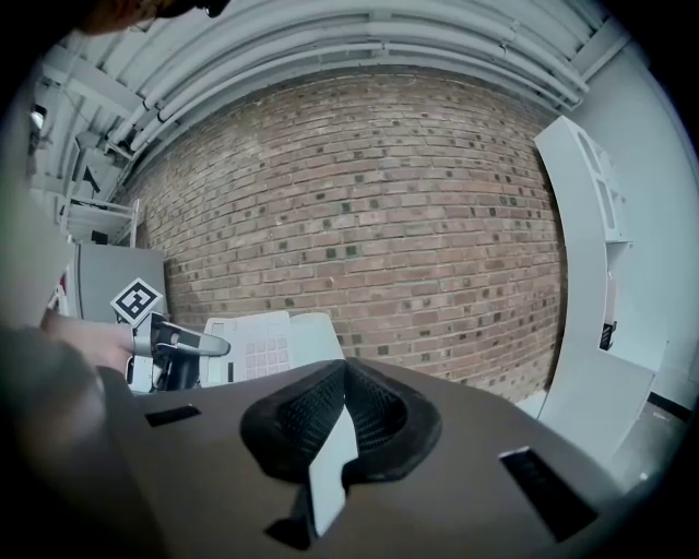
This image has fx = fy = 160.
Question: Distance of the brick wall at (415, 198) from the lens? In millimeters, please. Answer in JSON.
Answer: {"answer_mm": 604}

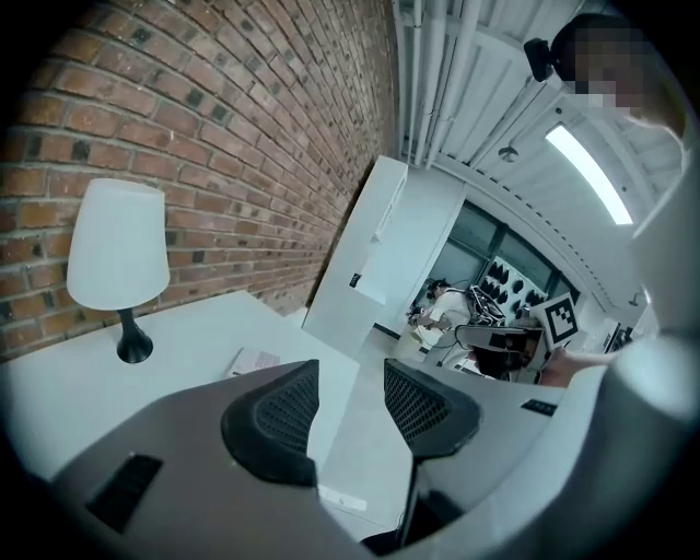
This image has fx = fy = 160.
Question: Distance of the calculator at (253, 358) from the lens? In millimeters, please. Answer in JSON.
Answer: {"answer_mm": 379}

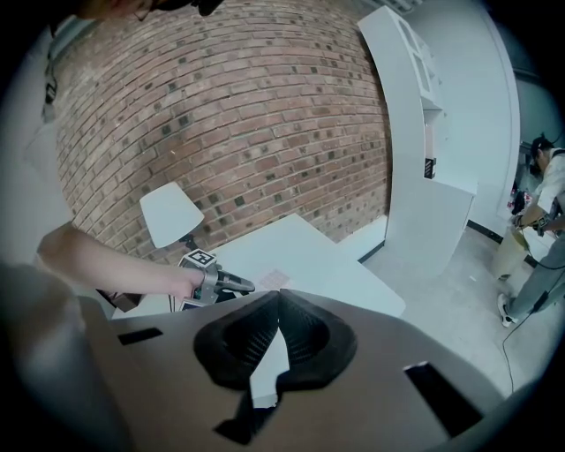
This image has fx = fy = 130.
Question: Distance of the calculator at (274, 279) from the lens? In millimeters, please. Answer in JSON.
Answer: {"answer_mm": 362}

